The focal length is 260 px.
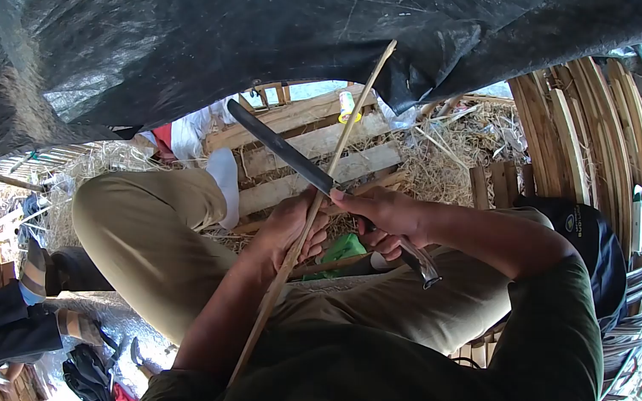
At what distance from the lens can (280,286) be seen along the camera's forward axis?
31.5cm

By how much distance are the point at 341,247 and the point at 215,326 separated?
30.83 inches

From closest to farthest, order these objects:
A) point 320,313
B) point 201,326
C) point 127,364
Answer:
point 201,326 < point 320,313 < point 127,364

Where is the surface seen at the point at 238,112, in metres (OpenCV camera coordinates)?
(-0.122, -0.132, 0.363)

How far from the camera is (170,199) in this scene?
0.436 meters

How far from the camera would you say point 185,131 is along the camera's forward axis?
28.79 inches

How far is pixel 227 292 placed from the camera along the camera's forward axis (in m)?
0.325

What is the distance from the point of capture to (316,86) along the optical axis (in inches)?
54.17

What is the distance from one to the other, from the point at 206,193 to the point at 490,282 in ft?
2.075

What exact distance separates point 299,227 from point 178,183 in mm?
309

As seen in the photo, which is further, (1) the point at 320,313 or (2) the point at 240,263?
(1) the point at 320,313

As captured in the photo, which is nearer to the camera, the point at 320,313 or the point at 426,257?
the point at 426,257

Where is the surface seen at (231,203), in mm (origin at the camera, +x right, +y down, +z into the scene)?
(-266, 8, 747)

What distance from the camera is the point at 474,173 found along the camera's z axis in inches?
25.63

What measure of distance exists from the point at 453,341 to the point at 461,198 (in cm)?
95.7

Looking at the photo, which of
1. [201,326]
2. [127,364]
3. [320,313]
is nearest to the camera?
[201,326]

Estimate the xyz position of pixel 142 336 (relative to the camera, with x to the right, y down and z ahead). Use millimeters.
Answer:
(-492, 384, 534)

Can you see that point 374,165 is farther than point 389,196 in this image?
Yes

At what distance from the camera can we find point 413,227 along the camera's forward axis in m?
0.315

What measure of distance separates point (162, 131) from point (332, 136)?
0.557m

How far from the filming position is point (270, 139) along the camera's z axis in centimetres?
36.0

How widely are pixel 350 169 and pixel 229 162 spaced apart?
1.272 ft

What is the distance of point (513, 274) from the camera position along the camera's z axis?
0.970ft
